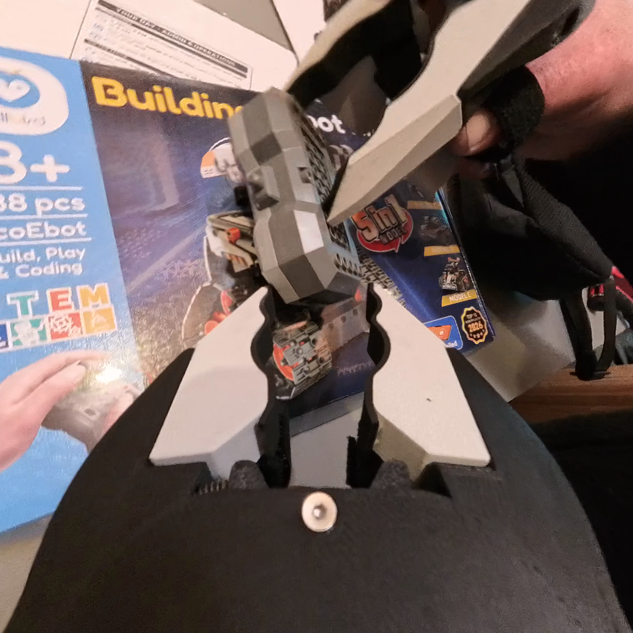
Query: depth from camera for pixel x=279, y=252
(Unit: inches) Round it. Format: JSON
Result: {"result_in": 5}
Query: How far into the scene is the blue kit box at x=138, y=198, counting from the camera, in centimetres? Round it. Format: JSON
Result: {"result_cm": 15}
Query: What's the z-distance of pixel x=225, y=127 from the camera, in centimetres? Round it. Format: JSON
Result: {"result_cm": 18}
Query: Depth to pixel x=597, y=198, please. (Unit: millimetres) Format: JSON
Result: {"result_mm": 186}
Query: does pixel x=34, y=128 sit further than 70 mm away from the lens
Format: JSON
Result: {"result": true}
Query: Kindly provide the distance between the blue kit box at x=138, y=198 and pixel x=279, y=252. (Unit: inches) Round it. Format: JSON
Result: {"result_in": 4}
